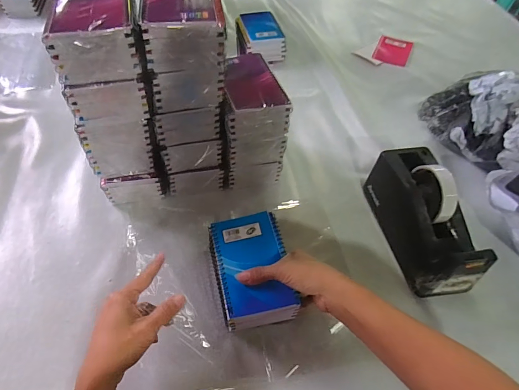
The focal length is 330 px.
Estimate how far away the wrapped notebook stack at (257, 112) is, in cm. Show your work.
Opposite edges: (257, 53), (257, 186)
Real size ≈ 21.5 cm
Apparent size = 186 - 53 = 133 px
Depth = focal length * real size / apparent size = 330 * 21.5 / 133 = 53.3 cm
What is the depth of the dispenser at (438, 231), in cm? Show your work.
Opposite edges: (384, 150), (463, 293)
Real size ≈ 23.4 cm
Apparent size = sqrt((463 - 384)^2 + (293 - 150)^2) = 163 px
Depth = focal length * real size / apparent size = 330 * 23.4 / 163 = 47.4 cm
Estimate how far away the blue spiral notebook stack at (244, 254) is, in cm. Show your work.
Opposite edges: (241, 216), (265, 325)
Real size ≈ 14.7 cm
Apparent size = sqrt((265 - 241)^2 + (325 - 216)^2) = 112 px
Depth = focal length * real size / apparent size = 330 * 14.7 / 112 = 43.3 cm
